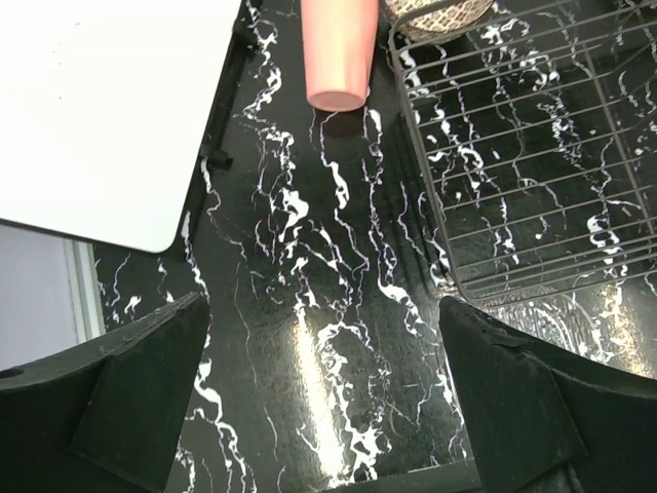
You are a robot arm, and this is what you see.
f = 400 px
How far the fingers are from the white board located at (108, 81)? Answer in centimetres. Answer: Approx. 32.8 centimetres.
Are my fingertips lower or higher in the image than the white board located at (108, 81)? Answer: Lower.
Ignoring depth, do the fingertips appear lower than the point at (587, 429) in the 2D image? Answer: No.
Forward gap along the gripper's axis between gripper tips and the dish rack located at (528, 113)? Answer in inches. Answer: Approx. 12.1 inches.
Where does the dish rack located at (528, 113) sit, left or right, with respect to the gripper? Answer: Right.
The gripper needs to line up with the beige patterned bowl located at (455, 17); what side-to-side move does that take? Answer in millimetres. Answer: 116 millimetres right.
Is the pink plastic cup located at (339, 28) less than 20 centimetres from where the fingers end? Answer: No.
